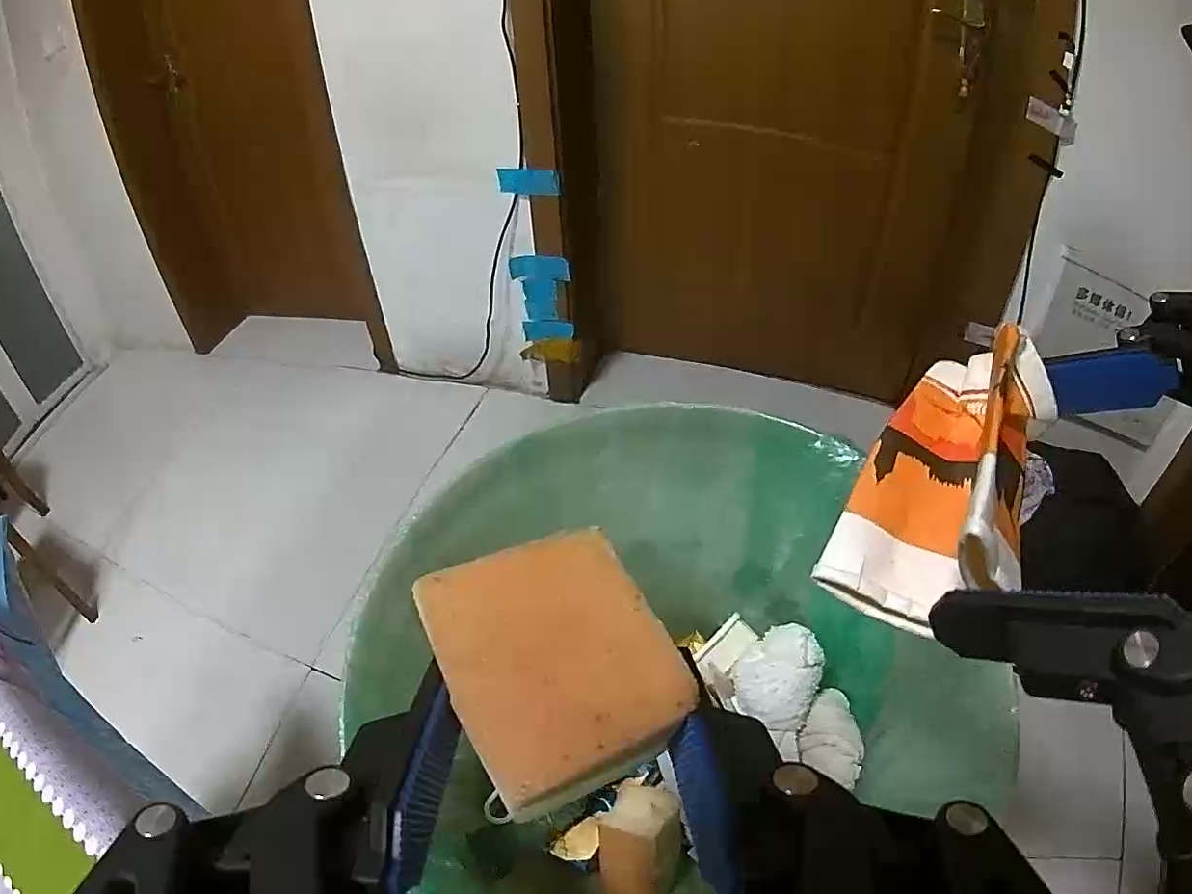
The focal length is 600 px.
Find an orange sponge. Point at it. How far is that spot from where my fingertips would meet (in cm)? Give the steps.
Where the fingertips would meet: pixel (563, 686), depth: about 13.1 cm
Orange sponge: pixel (566, 676), depth: about 10.7 cm
Forward = object depth - fingertip depth = 10.7 - 13.1 = -2.4 cm
Right of the fingertips: about 0.1 cm
Down from the fingertips: about -0.8 cm
Total distance = sqrt(forward^2 + right^2 + down^2) = sqrt((-2.4)^2 + 0.1^2 + (-0.8)^2) = 2.5 cm
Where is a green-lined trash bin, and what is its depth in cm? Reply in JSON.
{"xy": [721, 507], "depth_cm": 29.3}
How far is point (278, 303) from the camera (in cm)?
179.6
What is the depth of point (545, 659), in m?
0.109
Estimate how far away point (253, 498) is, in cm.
130.8
